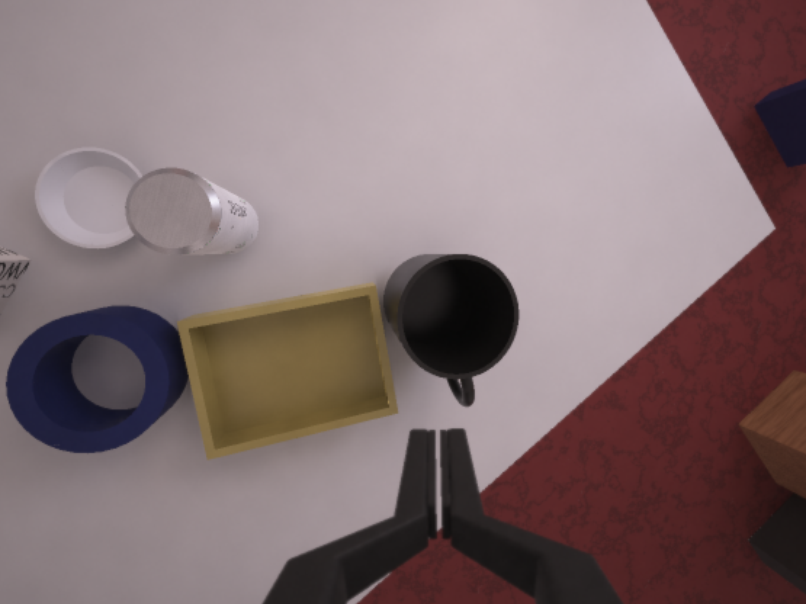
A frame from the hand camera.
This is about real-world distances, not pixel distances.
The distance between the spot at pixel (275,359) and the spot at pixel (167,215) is 18 centimeters.
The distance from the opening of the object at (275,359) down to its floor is 3 centimeters.
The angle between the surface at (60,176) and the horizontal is 51 degrees.
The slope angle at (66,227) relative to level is 50 degrees.
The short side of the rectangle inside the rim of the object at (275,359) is 10 centimeters.
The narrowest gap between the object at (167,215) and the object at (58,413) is 7 centimeters.
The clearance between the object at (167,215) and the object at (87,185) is 3 centimeters.
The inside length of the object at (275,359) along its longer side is 15 centimeters.
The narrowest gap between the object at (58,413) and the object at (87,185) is 5 centimeters.
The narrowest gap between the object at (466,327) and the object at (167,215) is 13 centimeters.
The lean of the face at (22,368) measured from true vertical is 90 degrees.
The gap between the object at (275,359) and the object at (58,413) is 1 centimeter.
